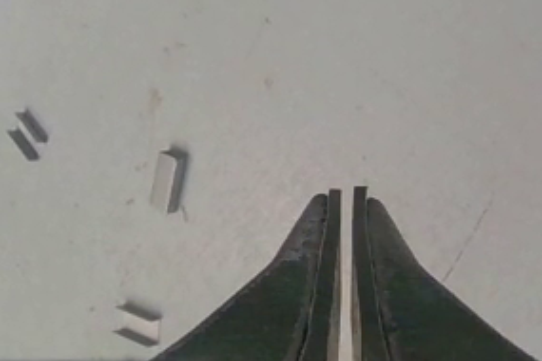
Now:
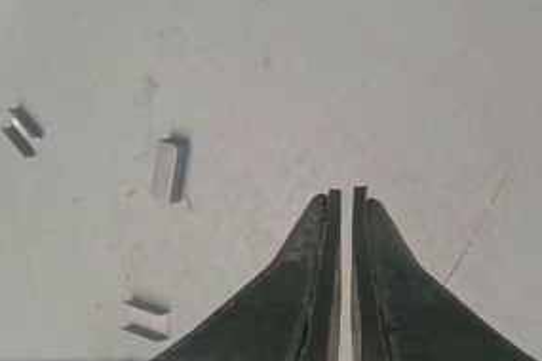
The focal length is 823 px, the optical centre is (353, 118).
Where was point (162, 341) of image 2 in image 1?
[154, 345]
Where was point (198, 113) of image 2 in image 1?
[199, 127]
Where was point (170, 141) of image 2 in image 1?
[170, 153]
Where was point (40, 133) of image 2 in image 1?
[45, 138]
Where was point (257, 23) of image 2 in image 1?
[260, 45]
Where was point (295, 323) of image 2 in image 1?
on the gripper
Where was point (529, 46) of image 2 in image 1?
[517, 83]
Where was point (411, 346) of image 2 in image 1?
on the gripper
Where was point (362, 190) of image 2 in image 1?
on the gripper
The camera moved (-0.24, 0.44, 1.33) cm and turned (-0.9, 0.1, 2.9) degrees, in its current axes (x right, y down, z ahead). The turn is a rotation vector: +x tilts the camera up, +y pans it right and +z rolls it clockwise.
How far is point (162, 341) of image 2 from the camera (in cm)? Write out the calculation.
In image 1: (154, 345)
Lens distortion: small
With the camera's turn undone = (154, 345) rotated by (0.9, -0.1, -2.9) degrees = (165, 341)
Shift in x = 165 - 162 = 3 px, too small to triangulate
Depth ~ 37.5 cm
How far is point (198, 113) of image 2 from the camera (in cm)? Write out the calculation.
In image 1: (199, 127)
Lens distortion: small
With the camera's turn undone = (199, 127) rotated by (0.9, -0.1, -2.9) degrees = (198, 122)
Shift in y = 122 - 113 = 9 px, too small to triangulate
Depth ~ 35.7 cm
